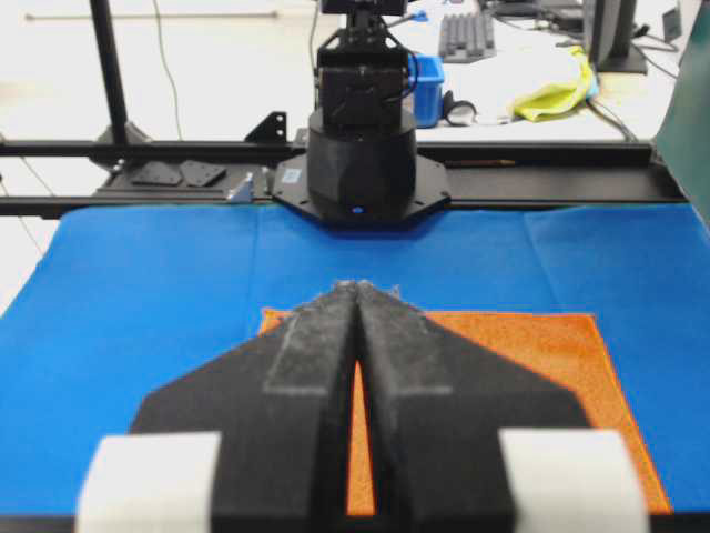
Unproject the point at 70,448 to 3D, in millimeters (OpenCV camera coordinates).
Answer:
(-171, 105, 440)

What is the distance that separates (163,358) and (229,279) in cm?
9.9

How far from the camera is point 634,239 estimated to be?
2.027ft

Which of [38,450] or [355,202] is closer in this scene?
[38,450]

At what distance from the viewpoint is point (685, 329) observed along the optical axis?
527 mm

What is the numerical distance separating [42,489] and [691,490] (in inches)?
14.68

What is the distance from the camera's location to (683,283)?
56.9 cm

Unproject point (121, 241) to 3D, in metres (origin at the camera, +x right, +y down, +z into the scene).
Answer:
(-0.197, -0.030, 0.620)

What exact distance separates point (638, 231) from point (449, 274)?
180 mm

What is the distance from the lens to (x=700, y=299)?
55.4cm

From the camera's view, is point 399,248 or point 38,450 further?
point 399,248

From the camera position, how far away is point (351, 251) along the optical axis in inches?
23.88

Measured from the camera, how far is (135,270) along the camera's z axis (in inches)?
23.11

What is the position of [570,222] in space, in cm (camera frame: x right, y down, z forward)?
(19.5, -4.8, 63.8)

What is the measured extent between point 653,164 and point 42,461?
64.0cm

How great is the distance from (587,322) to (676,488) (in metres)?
0.15

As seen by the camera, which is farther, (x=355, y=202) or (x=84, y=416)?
(x=355, y=202)

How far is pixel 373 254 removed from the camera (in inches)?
23.78

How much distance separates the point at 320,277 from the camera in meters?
0.58

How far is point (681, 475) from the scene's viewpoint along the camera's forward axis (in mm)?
421

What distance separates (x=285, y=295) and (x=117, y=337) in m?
0.13
